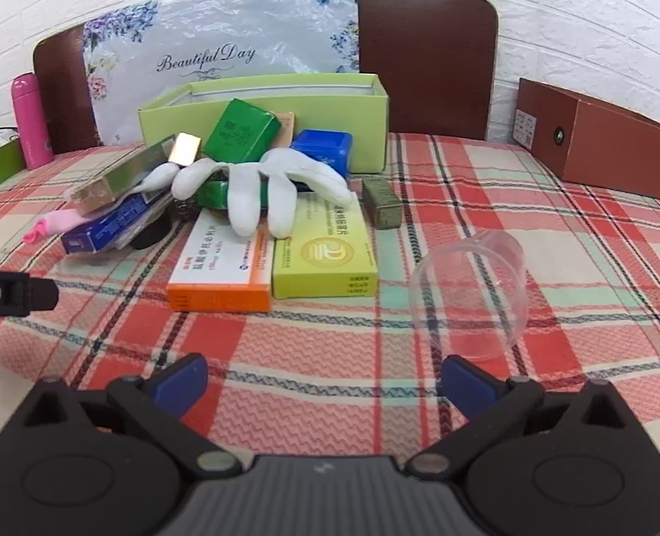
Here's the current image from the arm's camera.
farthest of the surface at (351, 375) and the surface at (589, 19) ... The surface at (589, 19)
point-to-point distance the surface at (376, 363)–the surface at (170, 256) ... 7.2 in
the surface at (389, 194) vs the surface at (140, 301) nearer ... The surface at (140, 301)
